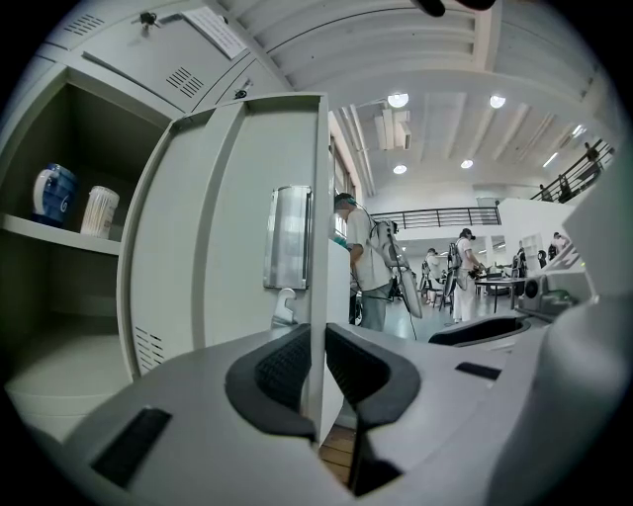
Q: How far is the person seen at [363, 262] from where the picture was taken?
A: 1.03 m.
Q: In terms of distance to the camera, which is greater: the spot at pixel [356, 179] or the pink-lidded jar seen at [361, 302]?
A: No pink-lidded jar in view.
